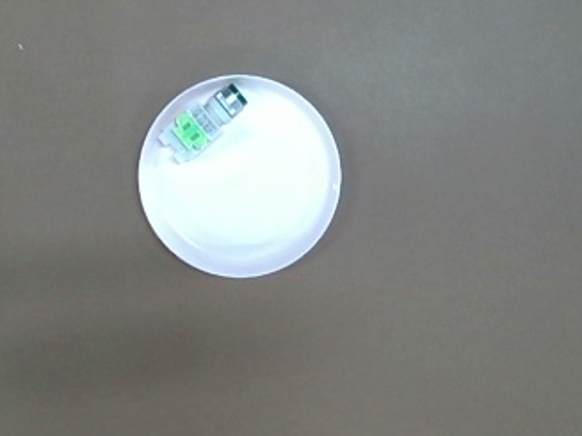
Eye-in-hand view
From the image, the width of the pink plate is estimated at 187 millimetres.
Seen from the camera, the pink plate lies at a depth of 644 millimetres.
